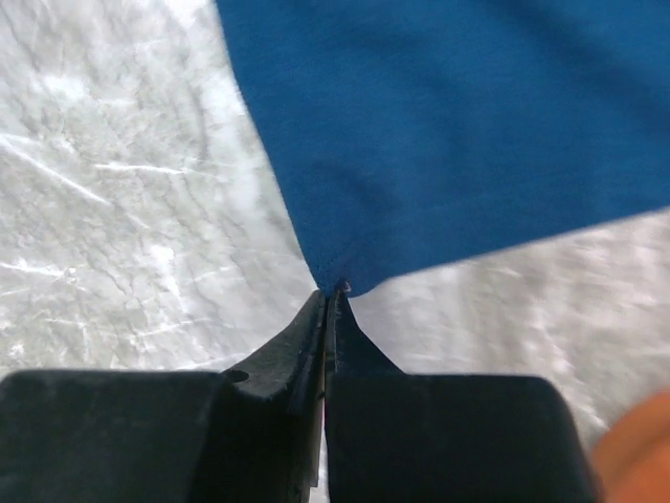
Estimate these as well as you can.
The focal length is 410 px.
Operator: Verify: the point at (x=20, y=81) has smaller depth from the camera than the point at (x=621, y=475). (yes/no)
Robot: Yes.
Operator: Verify: the point at (x=174, y=301) has smaller depth from the camera than the point at (x=418, y=17). (yes/no)
Robot: No.
Operator: Please tell me the depth of the point at (x=79, y=134) as seen from the camera. Report lengths in inches.
Robot: 5.7
Operator: Give me the depth of the point at (x=444, y=66). Report lengths in inches.
Robot: 5.4
Operator: Distance, the point at (x=645, y=33) to the point at (x=444, y=66)? Report lengths in inches.
Robot: 2.5
Operator: Calculate the distance from the point at (x=418, y=17) to the point at (x=79, y=134). Report lengths in inches.
Robot: 4.9
Operator: How long would a straight line from the point at (x=20, y=81) to the point at (x=174, y=301) be? Report lengths in inches.
Robot: 3.7
